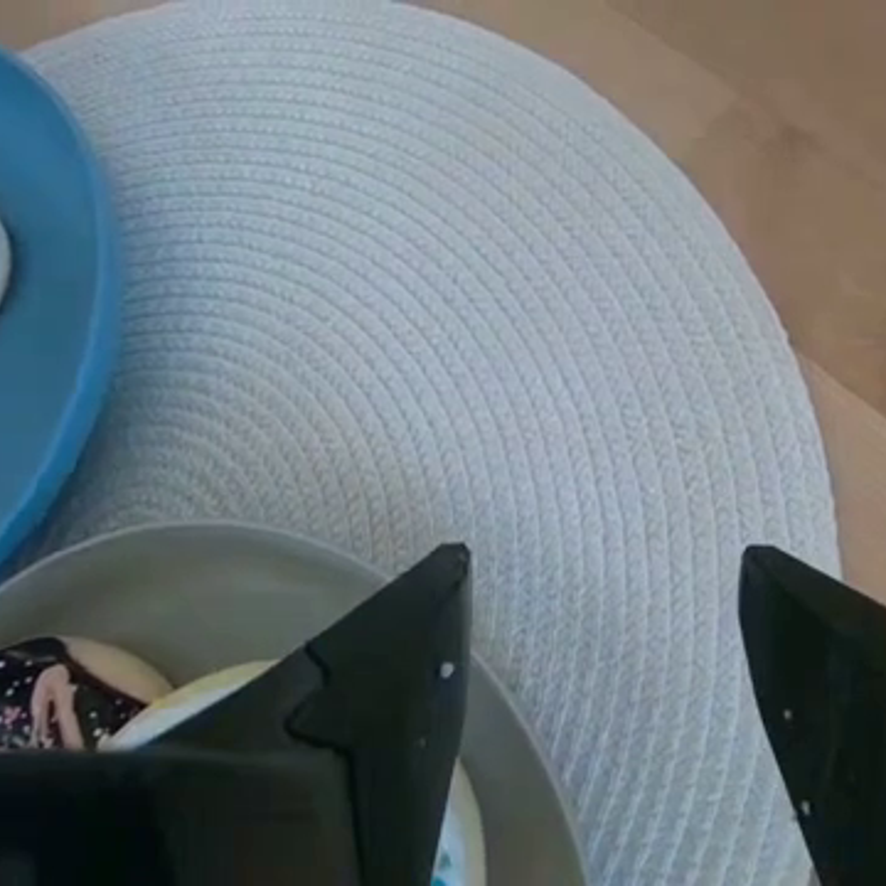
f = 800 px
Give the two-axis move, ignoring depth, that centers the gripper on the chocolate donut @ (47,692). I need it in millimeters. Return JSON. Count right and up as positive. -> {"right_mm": -123, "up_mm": -58}
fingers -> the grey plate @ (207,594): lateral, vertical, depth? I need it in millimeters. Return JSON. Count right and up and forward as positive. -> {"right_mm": -98, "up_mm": -51, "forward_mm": 80}
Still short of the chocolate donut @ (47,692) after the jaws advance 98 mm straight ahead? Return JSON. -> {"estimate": false}
